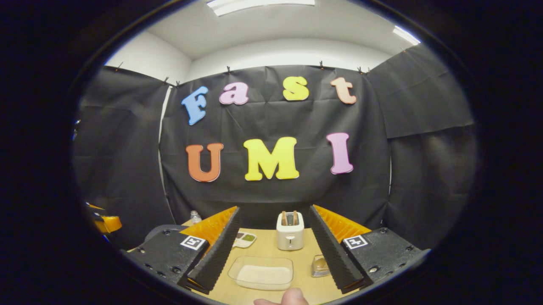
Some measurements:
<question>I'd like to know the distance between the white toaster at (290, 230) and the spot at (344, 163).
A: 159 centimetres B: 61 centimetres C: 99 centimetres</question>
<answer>B</answer>
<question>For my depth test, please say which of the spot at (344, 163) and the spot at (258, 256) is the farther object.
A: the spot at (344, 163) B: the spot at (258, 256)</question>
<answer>A</answer>
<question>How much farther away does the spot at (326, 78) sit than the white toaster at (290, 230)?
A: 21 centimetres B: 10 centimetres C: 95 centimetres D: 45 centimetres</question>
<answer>D</answer>
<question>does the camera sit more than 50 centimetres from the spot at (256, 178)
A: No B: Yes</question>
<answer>B</answer>
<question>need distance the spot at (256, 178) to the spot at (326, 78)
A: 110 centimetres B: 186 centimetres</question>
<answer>A</answer>
